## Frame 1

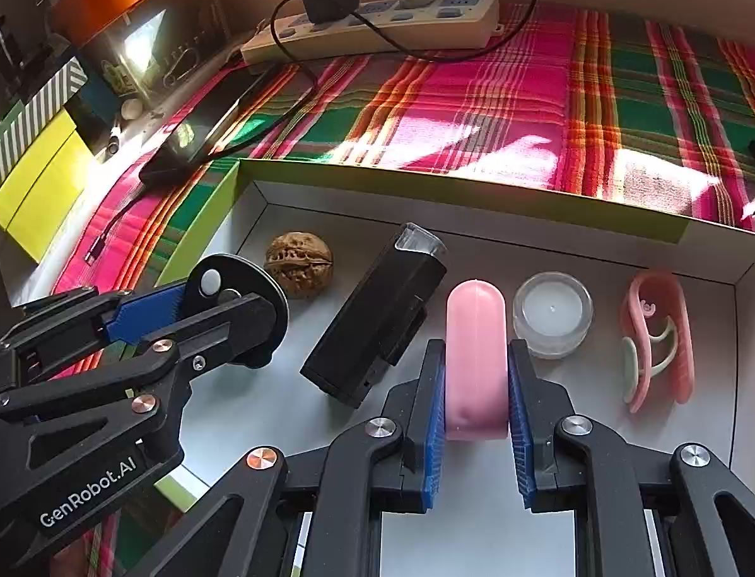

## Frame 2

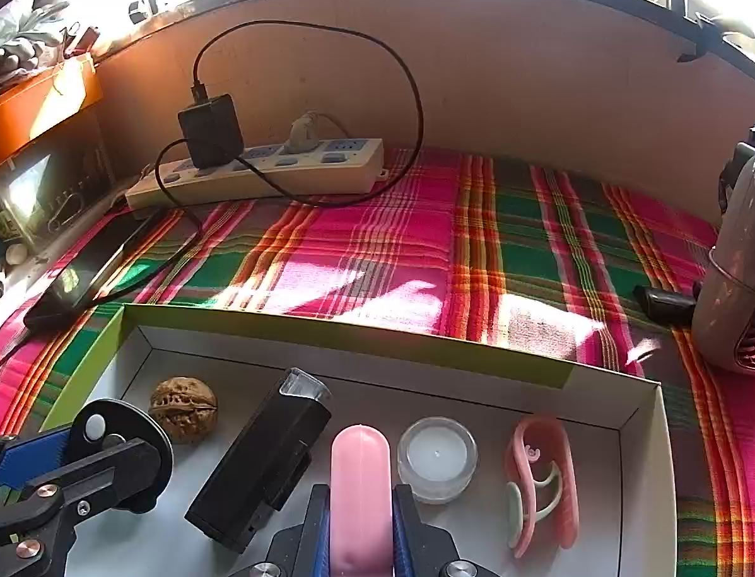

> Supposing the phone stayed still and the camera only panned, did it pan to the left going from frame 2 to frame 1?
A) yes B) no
A) yes
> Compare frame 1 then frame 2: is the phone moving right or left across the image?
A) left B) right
A) left
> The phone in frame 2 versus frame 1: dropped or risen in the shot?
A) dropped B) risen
A) dropped
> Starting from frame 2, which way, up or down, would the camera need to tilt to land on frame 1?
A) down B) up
A) down
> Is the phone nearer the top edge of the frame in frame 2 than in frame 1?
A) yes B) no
B) no
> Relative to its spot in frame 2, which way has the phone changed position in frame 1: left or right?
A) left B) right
B) right
